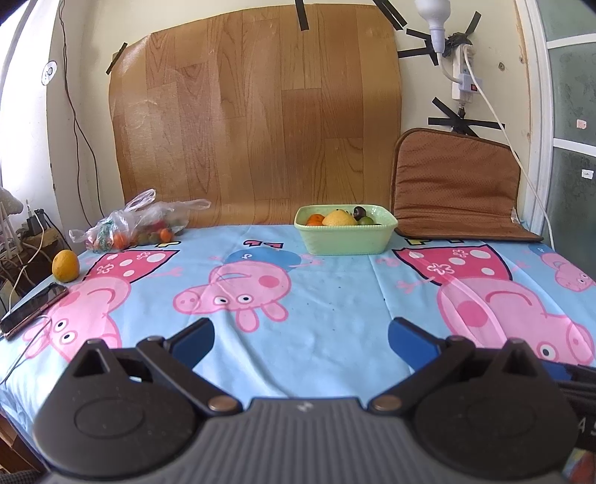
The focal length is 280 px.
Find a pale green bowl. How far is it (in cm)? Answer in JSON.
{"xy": [346, 234], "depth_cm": 42.2}
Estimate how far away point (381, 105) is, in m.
0.525
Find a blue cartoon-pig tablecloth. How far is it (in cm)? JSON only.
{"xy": [335, 298], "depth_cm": 33.6}
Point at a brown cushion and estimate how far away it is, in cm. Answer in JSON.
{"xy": [454, 190], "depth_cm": 59.1}
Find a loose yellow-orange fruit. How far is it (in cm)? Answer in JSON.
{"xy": [66, 265], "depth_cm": 37.1}
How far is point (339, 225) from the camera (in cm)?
44.6
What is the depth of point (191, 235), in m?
0.584
